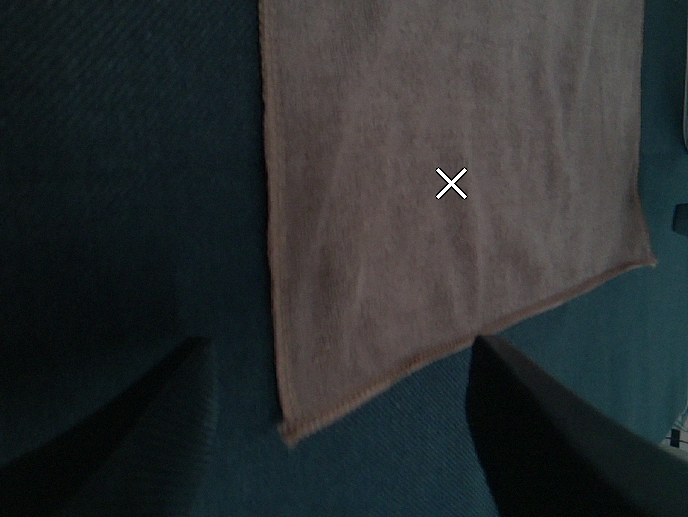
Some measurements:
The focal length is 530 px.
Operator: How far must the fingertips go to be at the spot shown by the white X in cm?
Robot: 12.2 cm
